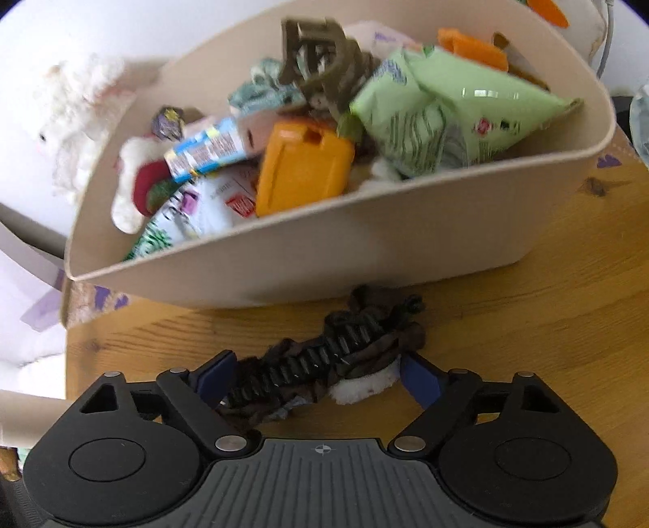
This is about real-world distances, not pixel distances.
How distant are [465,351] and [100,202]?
262 mm

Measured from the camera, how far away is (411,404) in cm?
16.2

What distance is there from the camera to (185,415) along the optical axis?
6.4 cm

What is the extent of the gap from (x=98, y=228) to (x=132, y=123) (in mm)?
106

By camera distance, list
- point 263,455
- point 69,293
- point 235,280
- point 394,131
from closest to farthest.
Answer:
point 263,455 < point 394,131 < point 235,280 < point 69,293

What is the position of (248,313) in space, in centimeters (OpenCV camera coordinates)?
(-5.7, 2.1, 22.1)

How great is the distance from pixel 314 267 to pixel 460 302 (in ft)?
0.321

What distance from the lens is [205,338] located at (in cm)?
22.9

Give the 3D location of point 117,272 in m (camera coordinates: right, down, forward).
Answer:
(-0.094, -0.006, 0.113)

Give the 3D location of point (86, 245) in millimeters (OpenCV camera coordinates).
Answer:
(-154, -26, 150)

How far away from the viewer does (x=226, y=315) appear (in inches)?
8.94

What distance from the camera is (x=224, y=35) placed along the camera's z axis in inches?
6.81

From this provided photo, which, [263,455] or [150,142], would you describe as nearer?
[263,455]

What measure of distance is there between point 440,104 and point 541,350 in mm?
146

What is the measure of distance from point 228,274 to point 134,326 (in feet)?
0.700

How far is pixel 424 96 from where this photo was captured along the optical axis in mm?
101

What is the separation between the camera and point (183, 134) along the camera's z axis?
0.213 metres

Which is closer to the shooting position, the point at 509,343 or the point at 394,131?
the point at 394,131

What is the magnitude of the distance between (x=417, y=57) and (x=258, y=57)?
167 mm

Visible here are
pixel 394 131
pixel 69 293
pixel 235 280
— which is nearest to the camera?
pixel 394 131

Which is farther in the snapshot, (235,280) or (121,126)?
(121,126)

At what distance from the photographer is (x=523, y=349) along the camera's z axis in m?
0.148

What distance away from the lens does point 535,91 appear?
3.31 inches
